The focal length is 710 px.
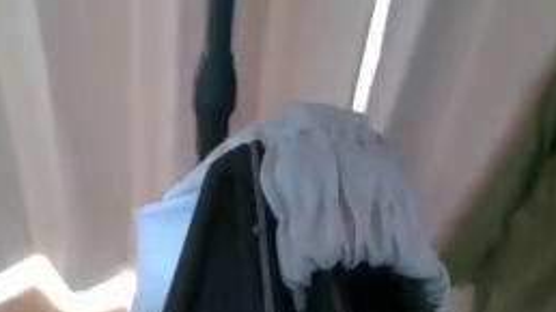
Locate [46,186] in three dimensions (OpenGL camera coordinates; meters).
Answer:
(-0.329, -0.042, -0.974)

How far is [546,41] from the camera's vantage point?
0.689 m

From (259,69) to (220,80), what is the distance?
0.230 metres

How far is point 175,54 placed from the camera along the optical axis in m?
0.750

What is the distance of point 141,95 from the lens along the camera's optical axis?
2.613 ft

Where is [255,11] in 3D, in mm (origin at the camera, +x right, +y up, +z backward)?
(-23, 141, -696)

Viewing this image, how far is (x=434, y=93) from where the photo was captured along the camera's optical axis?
29.12 inches

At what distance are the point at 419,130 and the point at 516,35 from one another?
0.154m

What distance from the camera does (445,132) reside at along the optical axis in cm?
79.1

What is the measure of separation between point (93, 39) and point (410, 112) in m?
0.350

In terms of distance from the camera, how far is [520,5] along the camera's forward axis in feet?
2.171

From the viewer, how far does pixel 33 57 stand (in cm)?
78.5

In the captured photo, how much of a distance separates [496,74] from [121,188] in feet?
1.655

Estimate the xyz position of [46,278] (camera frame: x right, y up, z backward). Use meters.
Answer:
(-0.422, -0.223, -1.238)

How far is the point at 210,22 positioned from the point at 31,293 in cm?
95.1

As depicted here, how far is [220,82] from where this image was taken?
0.519m

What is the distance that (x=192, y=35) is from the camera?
72.9cm
